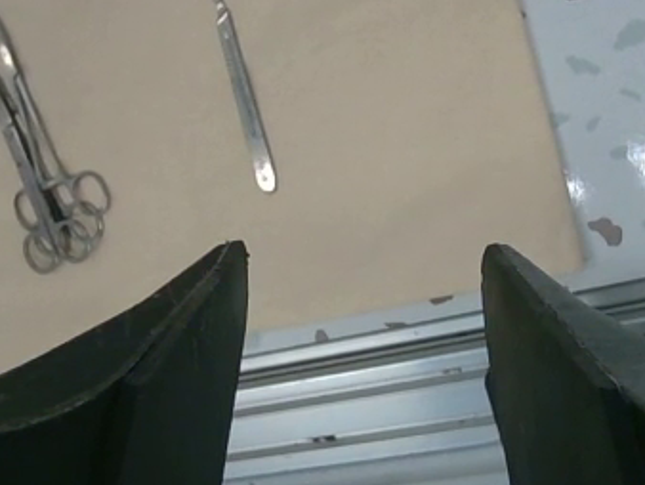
I want to know how far the spot at x=355, y=189 is from the camera. 16.7 inches.
Compute the depth of the spot at x=226, y=233 in camera coordinates. 18.1 inches.
For this image, determine the depth of the spot at x=623, y=134. 14.7 inches.
What's the z-distance of the spot at x=514, y=16 from the camera? 14.6 inches.
Report the depth value at the spot at x=39, y=199. 19.3 inches.
Quick one: depth of the spot at x=88, y=186? 18.9 inches.
